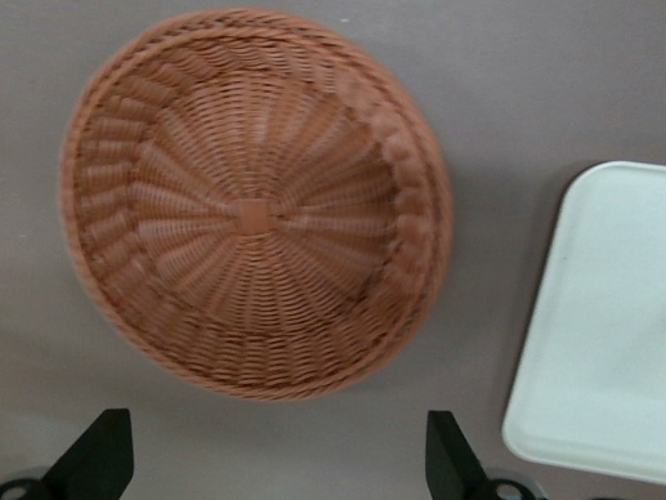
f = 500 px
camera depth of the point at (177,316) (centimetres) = 43
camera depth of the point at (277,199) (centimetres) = 39
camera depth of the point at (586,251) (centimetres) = 39
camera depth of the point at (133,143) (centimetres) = 39
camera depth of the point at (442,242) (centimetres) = 34
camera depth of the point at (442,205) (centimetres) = 33
